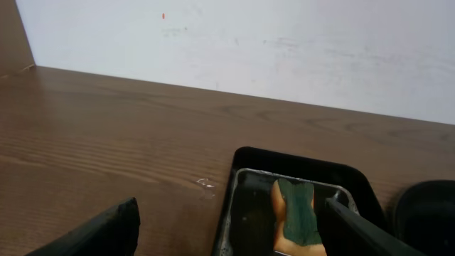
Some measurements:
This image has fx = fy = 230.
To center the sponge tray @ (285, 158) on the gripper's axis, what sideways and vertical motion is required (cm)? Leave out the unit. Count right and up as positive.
8.2, -11.6
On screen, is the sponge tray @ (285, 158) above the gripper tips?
yes
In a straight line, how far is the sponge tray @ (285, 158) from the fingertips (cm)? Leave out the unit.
25.8
